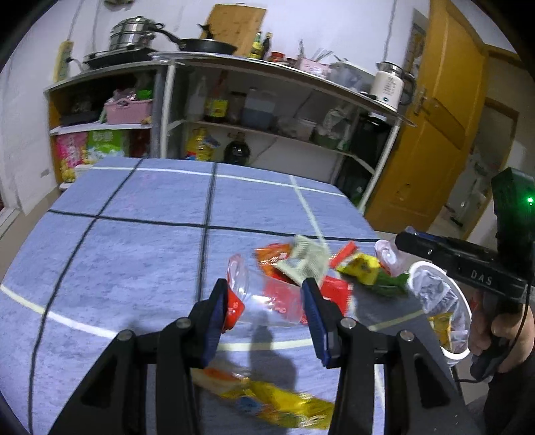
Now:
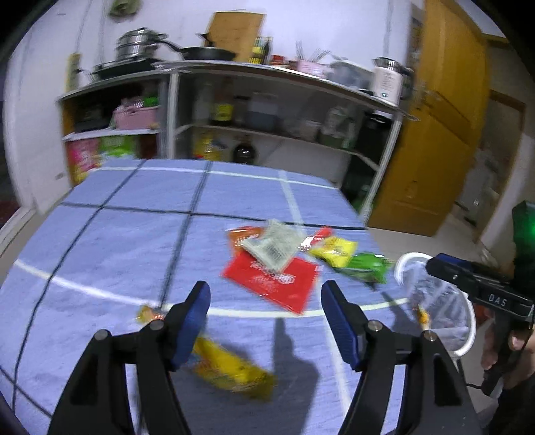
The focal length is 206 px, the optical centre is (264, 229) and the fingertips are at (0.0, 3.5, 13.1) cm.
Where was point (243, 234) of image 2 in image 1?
[272, 252]
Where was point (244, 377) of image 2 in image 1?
[306, 411]
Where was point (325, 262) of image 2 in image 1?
[355, 279]
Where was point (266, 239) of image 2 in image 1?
[301, 260]
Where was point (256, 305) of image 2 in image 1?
[299, 334]
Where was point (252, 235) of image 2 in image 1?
[282, 253]
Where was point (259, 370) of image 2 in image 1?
[323, 402]
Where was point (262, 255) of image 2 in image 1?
[299, 278]
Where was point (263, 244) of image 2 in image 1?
[300, 266]
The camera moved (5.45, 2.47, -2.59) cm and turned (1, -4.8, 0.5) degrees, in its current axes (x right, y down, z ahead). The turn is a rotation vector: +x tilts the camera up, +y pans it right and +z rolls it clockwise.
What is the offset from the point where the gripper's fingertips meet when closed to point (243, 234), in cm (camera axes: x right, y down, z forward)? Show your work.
In image 1: (272, 252)
Lens distortion: small
With the camera's turn undone = (272, 252) rotated by (-1, 4.8, -0.5) degrees = (290, 256)
Disparity in x = 290 - 243 = 47 px
Pixels from centre = 290 - 264 = 26 px
Depth = (focal length * move right - pixels from centre * move ahead) / disparity = (206 * 5.45 - 26 * (-2.59)) / 47 = (1122.7 - (-67.34)) / 47 = 1190.04 / 47 = 25.3 cm
Right of the camera = (x - centre x) * depth / focal length = (243 - 264) * 25.3 / 206 = -2.6 cm
Down from the camera = (y - centre y) * depth / focal length = (234 - 229) * 25.3 / 206 = 0.6 cm
Offset = (right, down, depth) - fingertips = (-2.6, 0.6, 25.3) - (0.0, 3.5, 13.1) = (-2.6, -2.9, 12.2) cm
If I closed now, would that point be between the fingertips? no
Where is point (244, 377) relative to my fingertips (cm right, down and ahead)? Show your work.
In image 1: (306, 411)
Lens distortion: too large to triangulate
Depth by eye ~ 12.0 cm
Right of the camera ~ -1.5 cm
Down from the camera ~ 10.7 cm
Offset = (right, down, depth) - fingertips = (-1.5, 10.7, 12.0) - (0.0, 3.5, 13.1) = (-1.5, 7.2, -1.1) cm
If I closed now, would that point be between the fingertips? no
